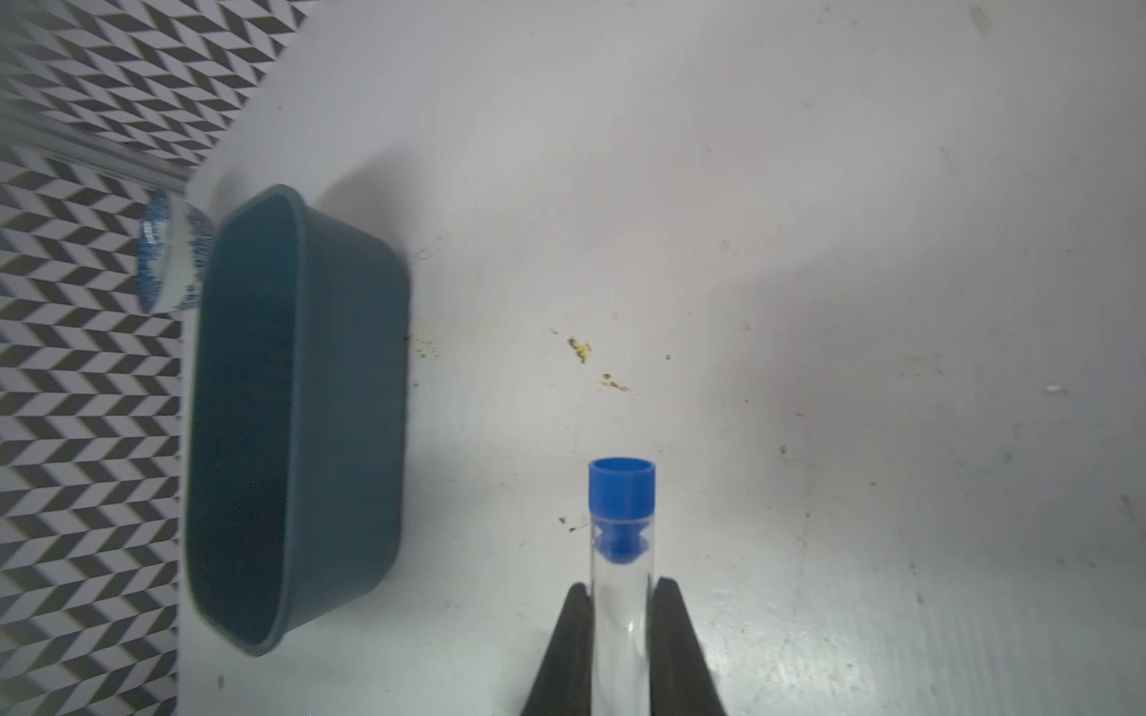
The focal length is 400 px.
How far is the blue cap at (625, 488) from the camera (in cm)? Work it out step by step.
Real size: about 1.4 cm
Edge pixels: (589, 488), (655, 488)
Apparent size = 655 - 589 = 66 px
Distance from the camera = focal length * real size / apparent size = 400 * 1.4 / 66 = 8.5 cm
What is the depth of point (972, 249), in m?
0.122
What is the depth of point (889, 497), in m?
0.128
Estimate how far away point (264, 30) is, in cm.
41.1
